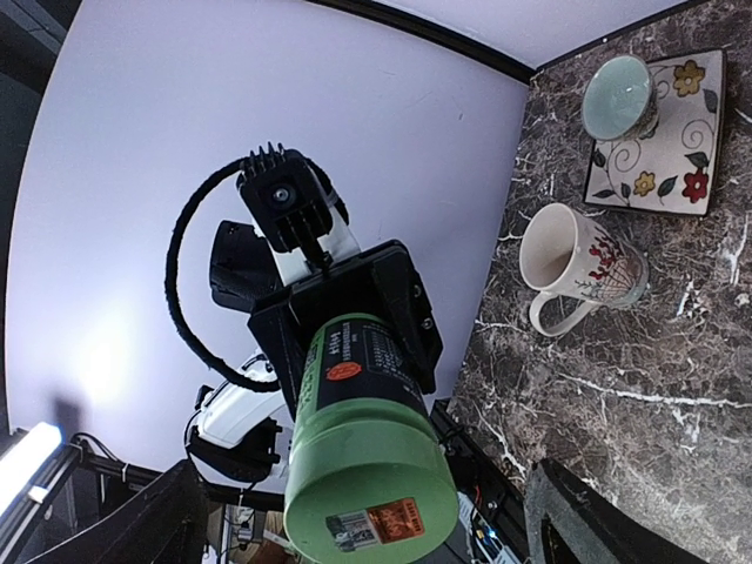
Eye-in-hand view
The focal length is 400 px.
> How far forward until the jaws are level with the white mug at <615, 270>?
26.9 cm
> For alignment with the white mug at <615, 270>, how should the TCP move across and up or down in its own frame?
right 25.6 cm / down 5.6 cm
